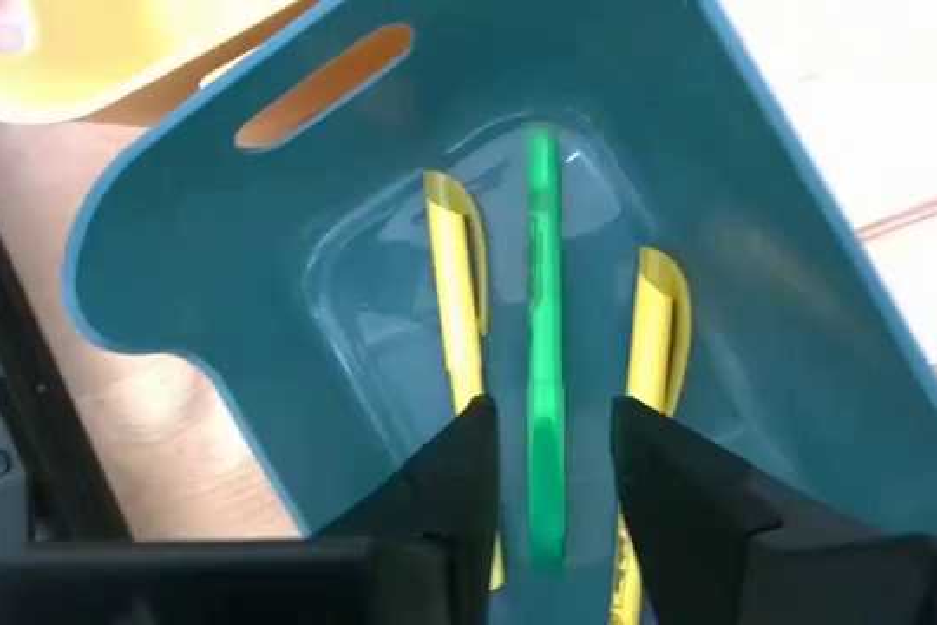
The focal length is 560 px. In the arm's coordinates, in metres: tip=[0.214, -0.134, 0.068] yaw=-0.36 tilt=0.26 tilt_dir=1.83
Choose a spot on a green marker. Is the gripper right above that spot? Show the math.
Green marker: at (545, 165)
Where the gripper would land: (565, 341)
Gap right in the image ≈ -0.008 m
Gap up in the image ≈ 0.057 m
Image right, in the arm's axes = (cos(yaw), sin(yaw)) = (cos(-0.36), sin(-0.36)) = (0.936, -0.352)
Image up, in the arm's axes = (-sin(yaw), cos(yaw)) = (0.352, 0.936)
Move = gap right × image right + gap up × image up = -0.008 × (0.936, -0.352) + 0.057 × (0.352, 0.936) = (0.013, 0.056) m
New position = tip + move = (0.214, -0.134) + (0.013, 0.056) = (0.227, -0.078) m
Distance to move = √(0.013² + 0.056²) = 0.057 m
Lined up (within 0.02 m)? 0.057 ≥ 0.02, so no
